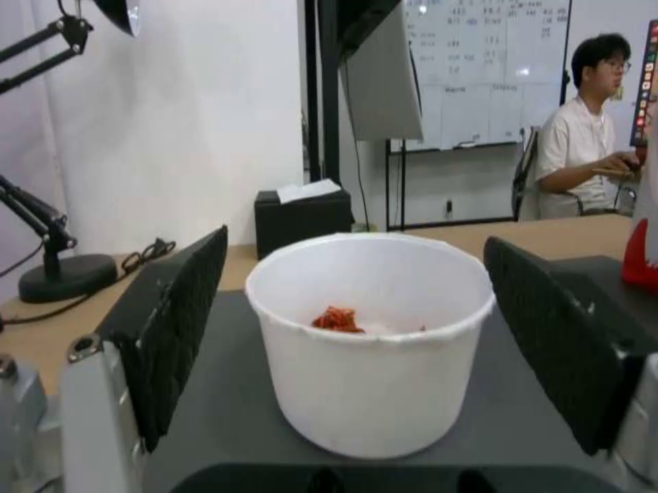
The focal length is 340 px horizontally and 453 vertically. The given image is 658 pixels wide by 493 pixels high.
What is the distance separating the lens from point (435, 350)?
0.229 m

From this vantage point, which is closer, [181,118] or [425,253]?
[425,253]

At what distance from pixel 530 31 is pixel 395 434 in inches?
132.17

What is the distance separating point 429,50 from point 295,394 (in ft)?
9.405

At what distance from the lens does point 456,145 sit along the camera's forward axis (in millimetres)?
2867

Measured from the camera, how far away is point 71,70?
26.25 inches

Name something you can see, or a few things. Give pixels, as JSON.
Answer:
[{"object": "white round bowl", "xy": [370, 339]}]

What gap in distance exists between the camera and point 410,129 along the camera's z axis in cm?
179.4

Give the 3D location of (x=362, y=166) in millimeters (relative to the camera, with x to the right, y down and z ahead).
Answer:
(299, -541, 2971)

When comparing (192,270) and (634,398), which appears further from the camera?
(192,270)

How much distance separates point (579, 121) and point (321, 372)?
7.616ft

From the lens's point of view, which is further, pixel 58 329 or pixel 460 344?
pixel 58 329

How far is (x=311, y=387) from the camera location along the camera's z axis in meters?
0.243

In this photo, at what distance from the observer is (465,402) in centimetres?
32.1

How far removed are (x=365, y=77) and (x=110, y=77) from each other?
1.354 m

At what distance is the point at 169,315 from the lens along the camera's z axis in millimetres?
88

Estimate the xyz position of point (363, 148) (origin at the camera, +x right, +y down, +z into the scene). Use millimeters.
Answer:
(301, -652, 2936)

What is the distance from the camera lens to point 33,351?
41.3 cm
